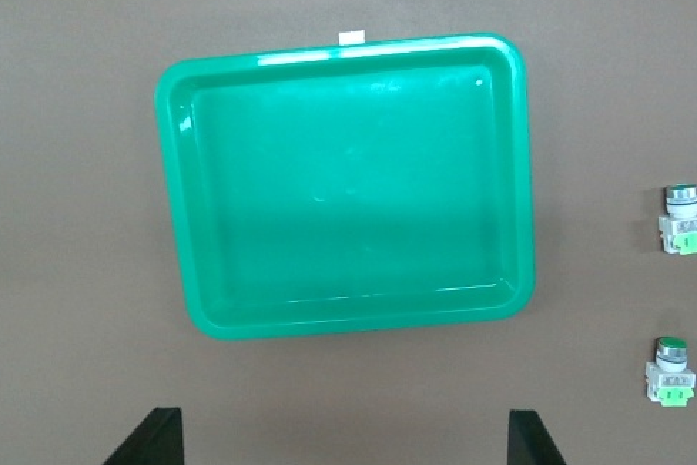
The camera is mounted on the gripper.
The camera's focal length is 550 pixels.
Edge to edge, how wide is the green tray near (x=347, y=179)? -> I'd put it at 0.331 meters.
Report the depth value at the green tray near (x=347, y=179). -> The green tray near (x=347, y=179) sits about 0.536 meters away.
